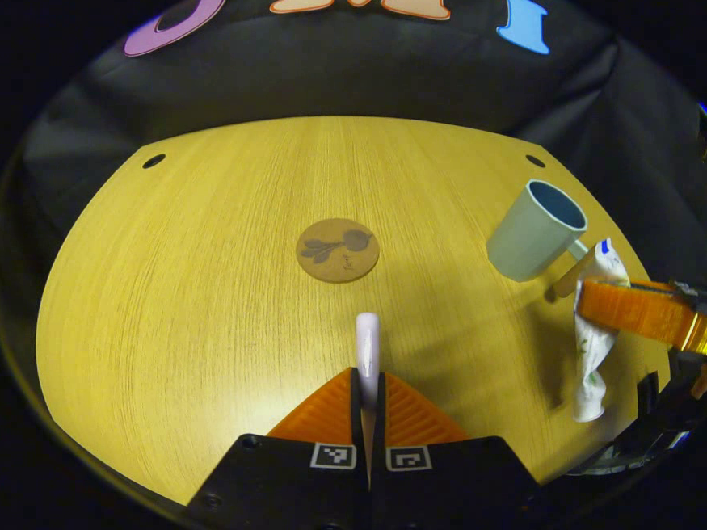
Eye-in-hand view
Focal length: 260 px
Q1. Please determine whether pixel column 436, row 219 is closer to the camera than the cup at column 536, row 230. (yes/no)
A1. No

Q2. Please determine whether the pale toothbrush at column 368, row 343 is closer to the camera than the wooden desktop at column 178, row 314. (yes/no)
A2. Yes

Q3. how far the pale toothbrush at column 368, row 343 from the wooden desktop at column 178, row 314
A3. They're about 181 millimeters apart.

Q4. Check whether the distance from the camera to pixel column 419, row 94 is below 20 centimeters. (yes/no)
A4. No

